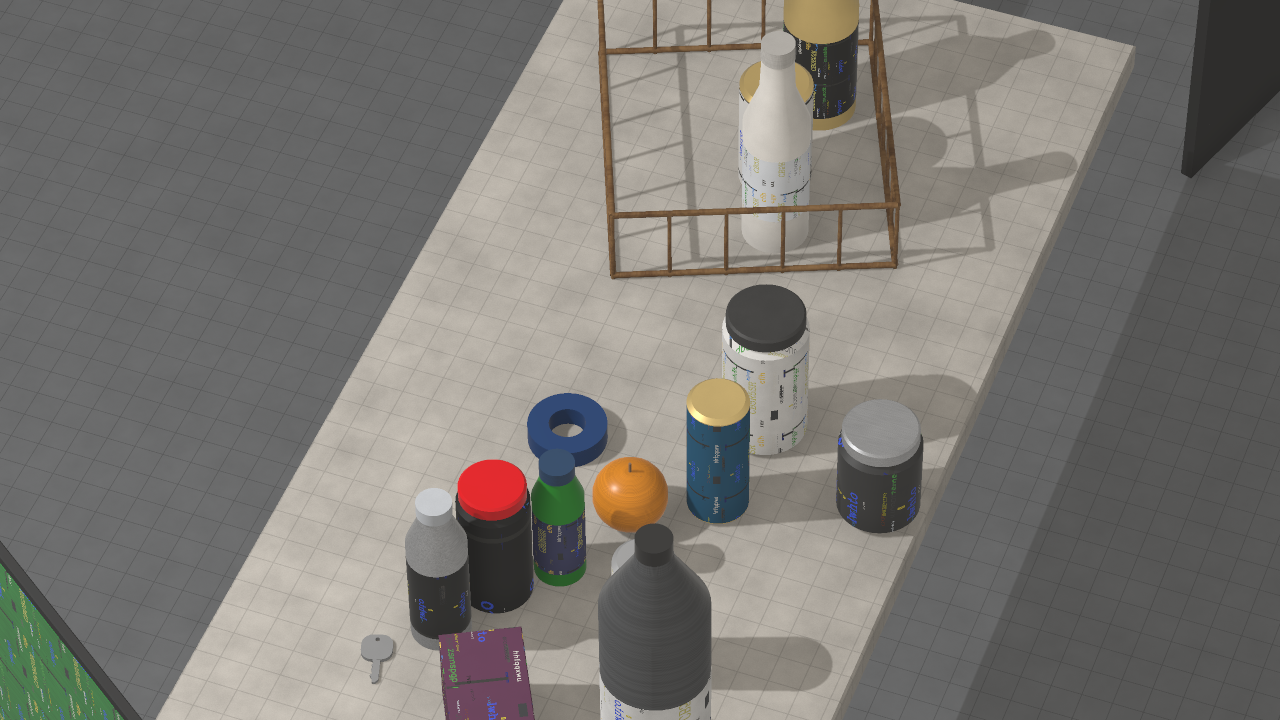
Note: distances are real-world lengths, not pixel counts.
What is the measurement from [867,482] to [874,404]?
67 millimetres

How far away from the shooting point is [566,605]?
13.173 ft

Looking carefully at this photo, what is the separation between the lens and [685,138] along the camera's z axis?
4.383 meters

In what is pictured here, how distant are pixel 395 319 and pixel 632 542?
0.447 meters

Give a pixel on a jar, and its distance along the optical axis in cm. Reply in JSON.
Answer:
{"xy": [496, 534], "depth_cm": 392.7}

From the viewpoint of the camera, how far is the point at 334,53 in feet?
18.273

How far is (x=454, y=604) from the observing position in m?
3.945

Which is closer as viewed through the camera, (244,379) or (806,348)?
(806,348)

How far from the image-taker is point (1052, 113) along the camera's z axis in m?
4.401

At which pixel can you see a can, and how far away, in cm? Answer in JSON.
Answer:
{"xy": [718, 450], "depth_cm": 399.8}

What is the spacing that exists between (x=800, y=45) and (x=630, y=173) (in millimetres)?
194

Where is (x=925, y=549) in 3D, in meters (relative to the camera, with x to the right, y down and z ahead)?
(0.300, 0.199, 5.059)

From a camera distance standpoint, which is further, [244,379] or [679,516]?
[244,379]

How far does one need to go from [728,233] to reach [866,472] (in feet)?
1.066

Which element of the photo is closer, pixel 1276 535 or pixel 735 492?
pixel 735 492

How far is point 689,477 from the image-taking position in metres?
4.047

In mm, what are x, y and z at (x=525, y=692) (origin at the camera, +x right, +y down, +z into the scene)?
(-92, 267, 3857)

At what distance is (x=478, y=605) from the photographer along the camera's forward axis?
4.000 meters

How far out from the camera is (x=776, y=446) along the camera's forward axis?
4111 millimetres
